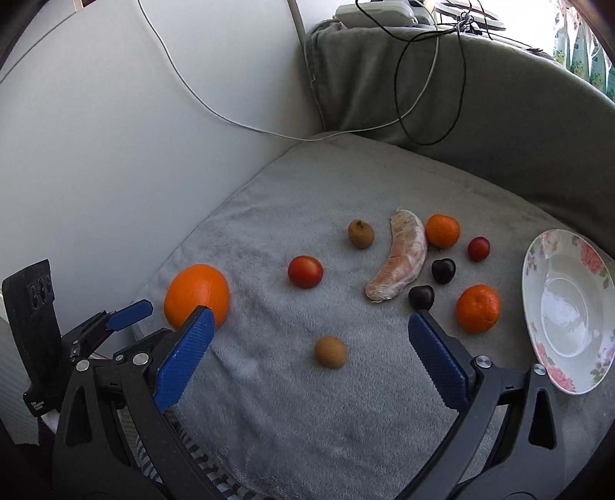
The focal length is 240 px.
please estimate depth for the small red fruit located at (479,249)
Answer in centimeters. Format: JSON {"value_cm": 19.0}
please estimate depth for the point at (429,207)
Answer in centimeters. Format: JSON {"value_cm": 25.3}
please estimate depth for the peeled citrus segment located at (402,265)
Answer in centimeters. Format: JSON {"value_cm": 20.0}
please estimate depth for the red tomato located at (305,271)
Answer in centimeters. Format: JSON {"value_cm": 21.7}
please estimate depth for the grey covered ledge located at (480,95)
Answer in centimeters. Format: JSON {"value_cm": 19.6}
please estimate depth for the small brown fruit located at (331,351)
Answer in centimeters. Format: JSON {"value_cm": 16.9}
